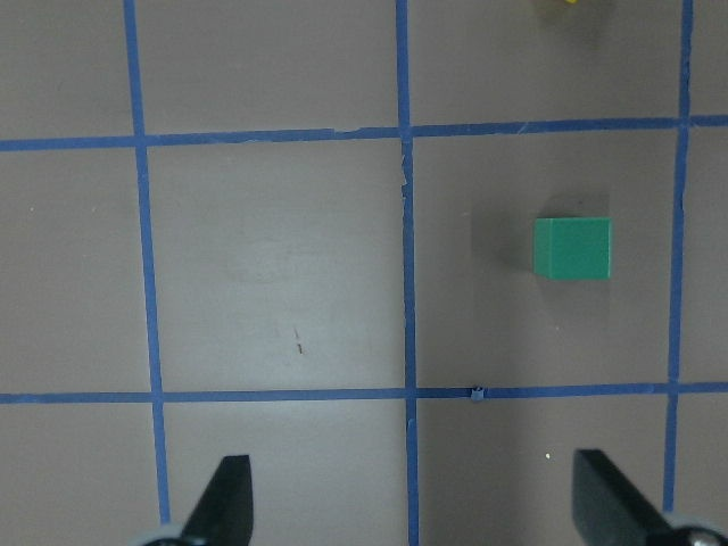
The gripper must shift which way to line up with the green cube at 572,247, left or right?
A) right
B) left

A)

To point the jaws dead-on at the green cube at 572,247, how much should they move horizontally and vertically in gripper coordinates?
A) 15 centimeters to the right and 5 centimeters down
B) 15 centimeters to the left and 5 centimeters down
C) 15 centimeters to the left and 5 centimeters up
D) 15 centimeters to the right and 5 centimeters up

D)

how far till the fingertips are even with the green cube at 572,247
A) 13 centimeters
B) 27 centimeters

B)

